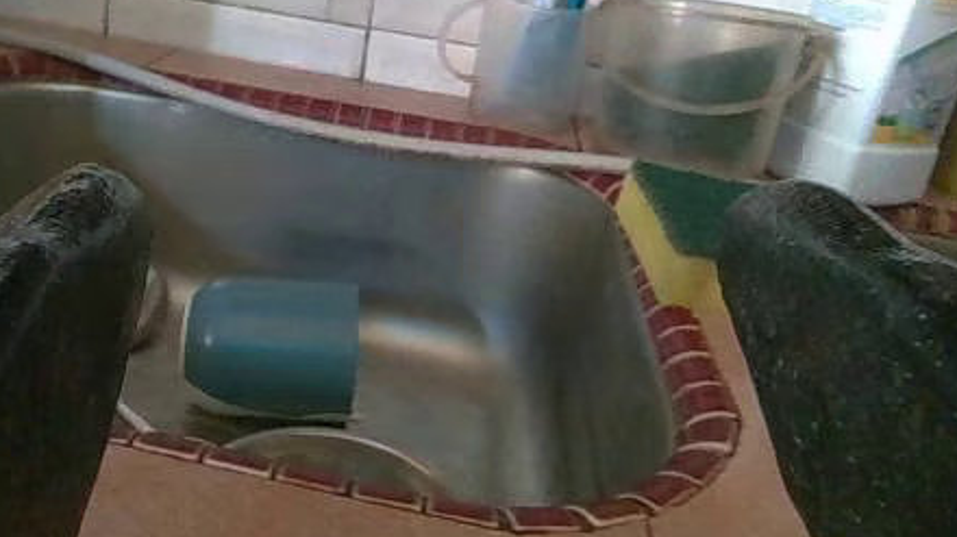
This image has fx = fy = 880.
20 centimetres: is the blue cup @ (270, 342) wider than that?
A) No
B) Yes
A

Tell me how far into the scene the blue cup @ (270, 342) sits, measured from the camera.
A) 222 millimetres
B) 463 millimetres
B

